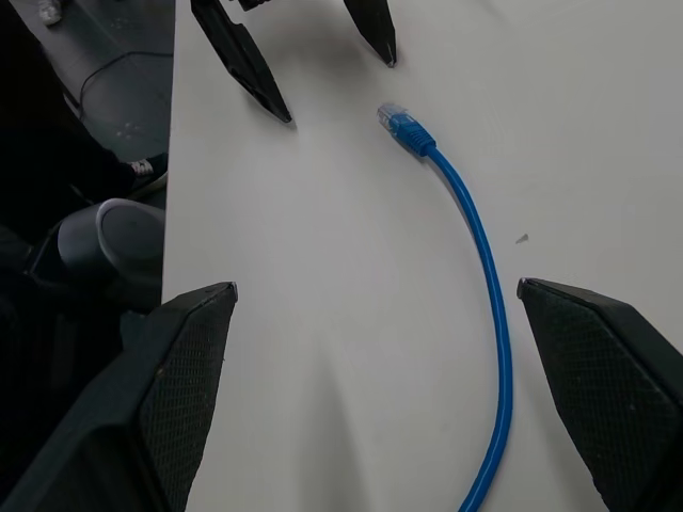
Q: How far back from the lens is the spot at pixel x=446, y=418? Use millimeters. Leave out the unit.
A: 154
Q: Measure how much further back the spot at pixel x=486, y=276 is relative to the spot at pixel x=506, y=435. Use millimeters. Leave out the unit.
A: 30
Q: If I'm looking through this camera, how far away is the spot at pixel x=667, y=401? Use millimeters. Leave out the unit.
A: 58
